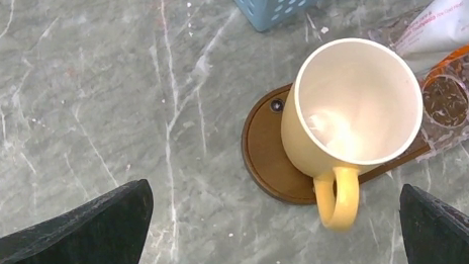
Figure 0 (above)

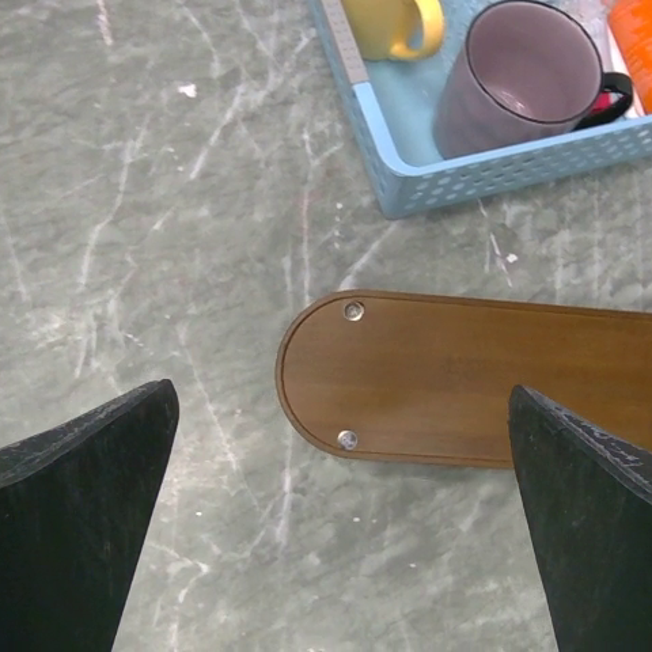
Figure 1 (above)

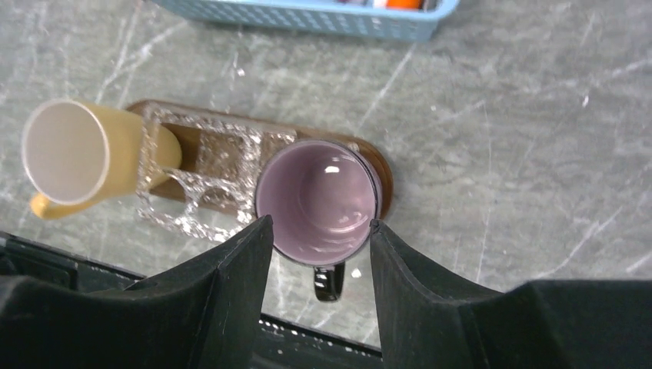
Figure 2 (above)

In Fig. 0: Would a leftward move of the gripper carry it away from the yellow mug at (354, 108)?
Yes
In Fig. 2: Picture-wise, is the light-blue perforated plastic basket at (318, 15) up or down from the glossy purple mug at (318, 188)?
Up
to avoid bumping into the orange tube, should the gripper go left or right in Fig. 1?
Left
